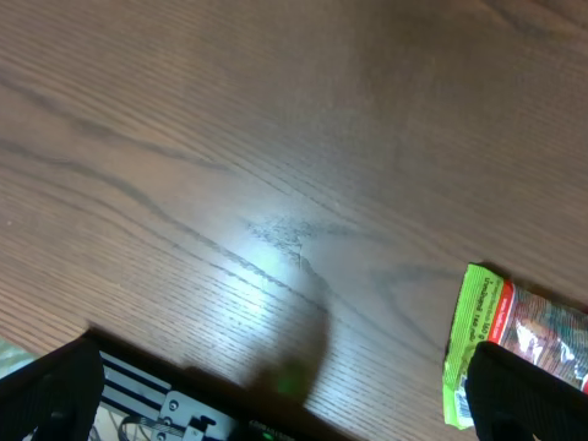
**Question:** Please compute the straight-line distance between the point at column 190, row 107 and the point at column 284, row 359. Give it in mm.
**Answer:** 241

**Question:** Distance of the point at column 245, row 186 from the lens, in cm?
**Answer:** 34.2

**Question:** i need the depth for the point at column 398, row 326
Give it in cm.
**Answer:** 34.8

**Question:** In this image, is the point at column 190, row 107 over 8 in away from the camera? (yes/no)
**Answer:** Yes.

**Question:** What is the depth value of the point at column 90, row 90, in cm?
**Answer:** 34.4

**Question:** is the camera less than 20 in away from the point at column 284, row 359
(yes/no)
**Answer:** Yes.

